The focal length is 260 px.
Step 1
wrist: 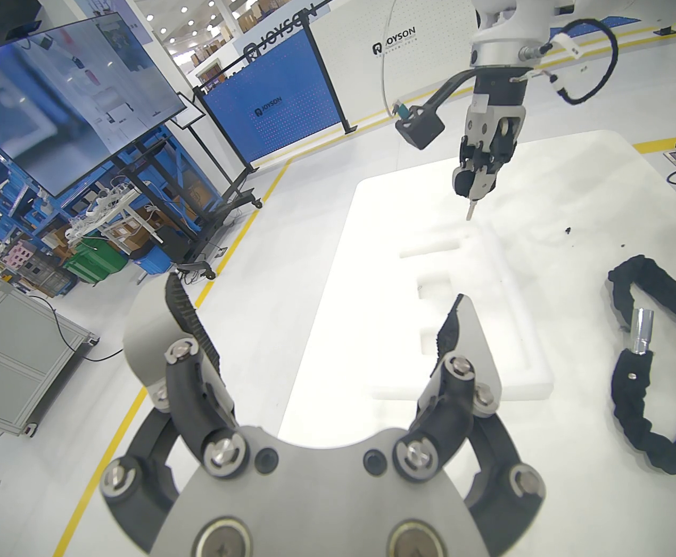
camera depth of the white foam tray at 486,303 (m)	0.34
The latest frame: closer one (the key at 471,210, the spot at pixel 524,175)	key at 471,210
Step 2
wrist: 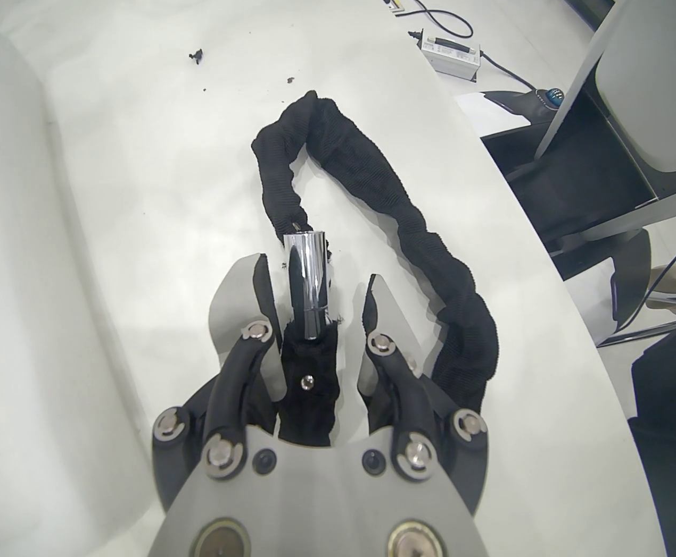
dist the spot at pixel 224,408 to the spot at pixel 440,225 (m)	0.16
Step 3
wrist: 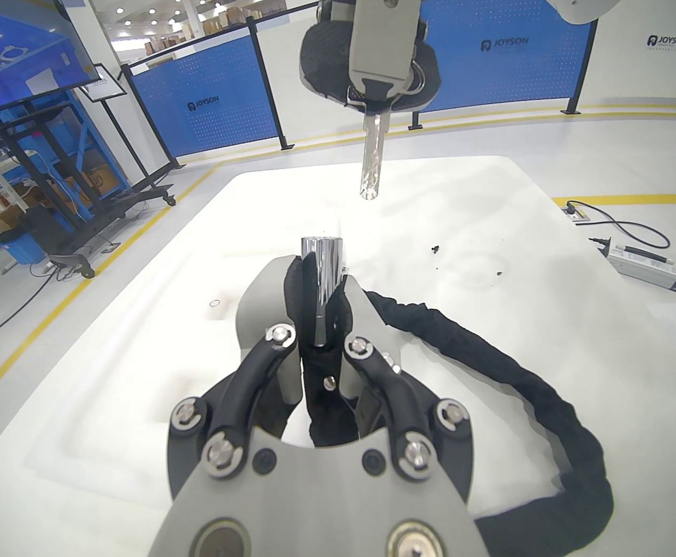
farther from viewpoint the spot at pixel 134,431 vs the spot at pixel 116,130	spot at pixel 116,130
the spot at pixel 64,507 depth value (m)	0.13
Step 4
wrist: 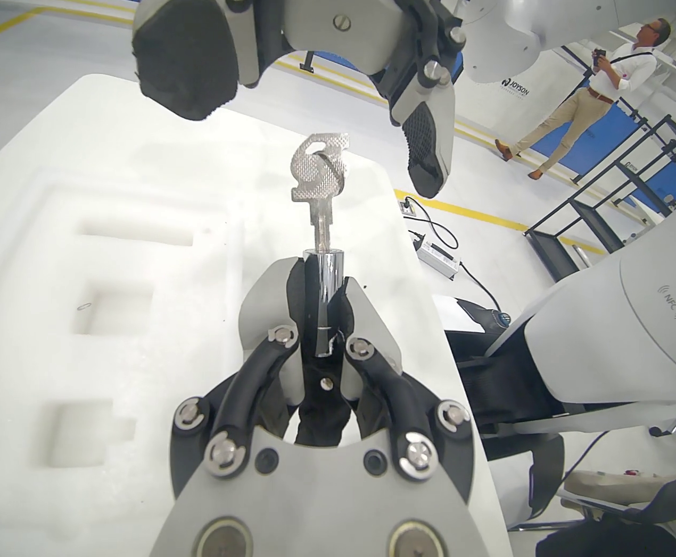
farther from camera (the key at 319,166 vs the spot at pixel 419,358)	spot at pixel 419,358
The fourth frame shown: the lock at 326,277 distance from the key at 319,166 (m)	0.04
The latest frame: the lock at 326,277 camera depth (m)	0.10
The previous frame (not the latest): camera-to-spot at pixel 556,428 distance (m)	0.16
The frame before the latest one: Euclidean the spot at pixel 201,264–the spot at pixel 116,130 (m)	3.41
